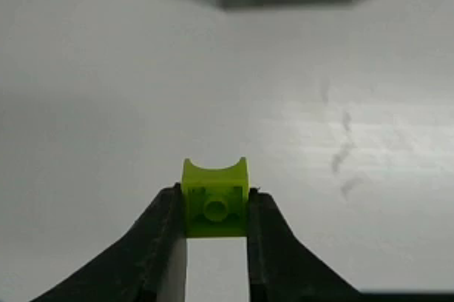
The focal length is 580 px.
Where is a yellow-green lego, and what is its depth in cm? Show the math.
Location: (215, 193)
Endpoints: (214, 169), (217, 236)
Size in pixels = √((217 - 214)² + (236 - 169)²) = 67 px
Actual size ≈ 1.7 cm
Distance = focal length × actual size / size in pixels = 580 × 1.7 / 67 = 14.7 cm
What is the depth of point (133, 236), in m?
0.110
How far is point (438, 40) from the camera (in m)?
0.327
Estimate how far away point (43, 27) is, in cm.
30.4
